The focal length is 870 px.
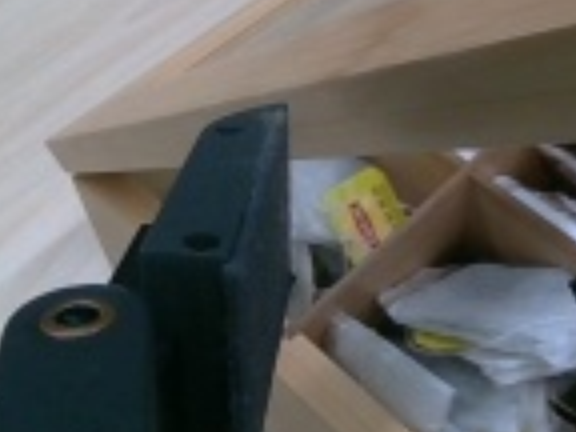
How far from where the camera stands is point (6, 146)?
356mm

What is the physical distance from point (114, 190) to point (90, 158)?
0.017m

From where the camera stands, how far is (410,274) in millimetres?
249

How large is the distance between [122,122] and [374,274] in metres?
0.077

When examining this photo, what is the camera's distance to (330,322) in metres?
0.227

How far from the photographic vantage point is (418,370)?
0.210m

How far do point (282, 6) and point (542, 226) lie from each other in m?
0.108

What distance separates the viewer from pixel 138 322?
0.072m

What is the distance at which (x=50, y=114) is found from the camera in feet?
1.194

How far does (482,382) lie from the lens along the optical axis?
21.7 cm

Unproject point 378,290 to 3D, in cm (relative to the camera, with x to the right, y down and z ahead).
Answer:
(2.5, 2.0, 23.9)

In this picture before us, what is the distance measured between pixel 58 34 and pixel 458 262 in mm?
222

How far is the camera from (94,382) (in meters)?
0.066

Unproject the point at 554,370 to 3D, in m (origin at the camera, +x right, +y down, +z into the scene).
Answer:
(0.065, 0.037, 0.209)

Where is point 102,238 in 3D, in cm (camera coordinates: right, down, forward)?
(-5.7, 0.6, 27.8)

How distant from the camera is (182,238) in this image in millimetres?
79

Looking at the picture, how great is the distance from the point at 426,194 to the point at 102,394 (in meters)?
0.202
